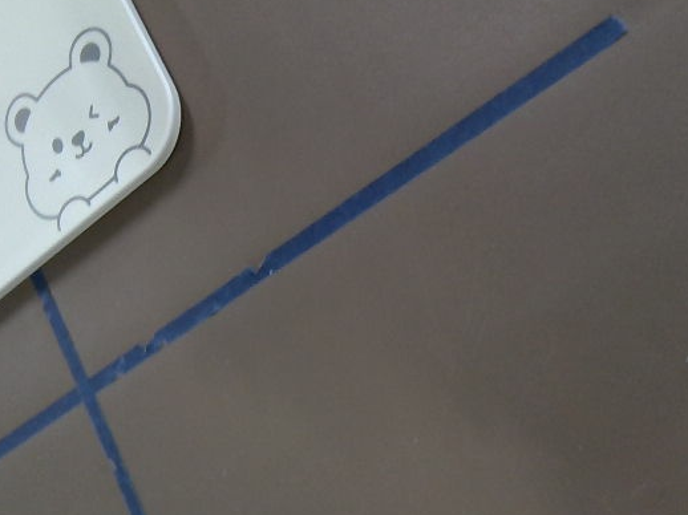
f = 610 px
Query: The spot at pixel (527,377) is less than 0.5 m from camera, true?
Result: yes
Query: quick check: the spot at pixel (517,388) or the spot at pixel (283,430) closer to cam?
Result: the spot at pixel (517,388)
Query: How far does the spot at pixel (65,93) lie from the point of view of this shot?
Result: approx. 0.359 m
